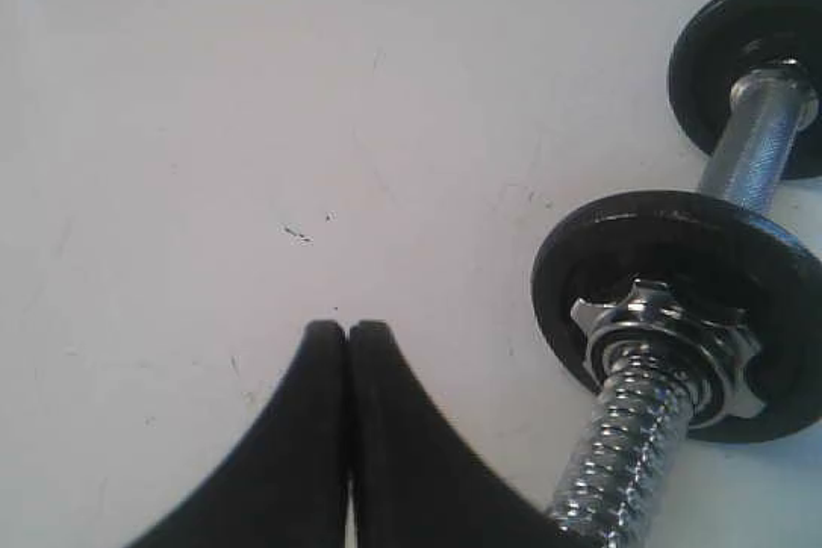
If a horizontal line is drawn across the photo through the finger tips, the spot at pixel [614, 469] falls below it.
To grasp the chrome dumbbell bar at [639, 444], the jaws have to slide right.
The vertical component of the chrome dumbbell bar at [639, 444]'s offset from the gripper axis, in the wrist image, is 5.5 cm down.
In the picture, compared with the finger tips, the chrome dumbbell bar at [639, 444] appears lower.
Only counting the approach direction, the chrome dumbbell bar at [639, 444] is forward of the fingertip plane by 5.0 cm.
